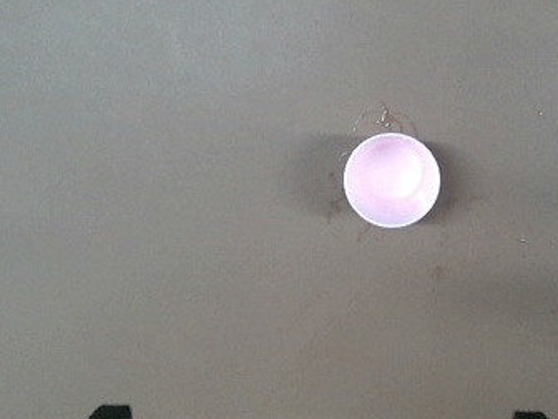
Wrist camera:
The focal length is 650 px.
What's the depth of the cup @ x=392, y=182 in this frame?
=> roughly 585 mm
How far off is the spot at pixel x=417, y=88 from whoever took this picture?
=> roughly 575 mm
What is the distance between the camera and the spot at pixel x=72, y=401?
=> roughly 687 mm
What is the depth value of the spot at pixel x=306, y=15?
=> roughly 581 mm
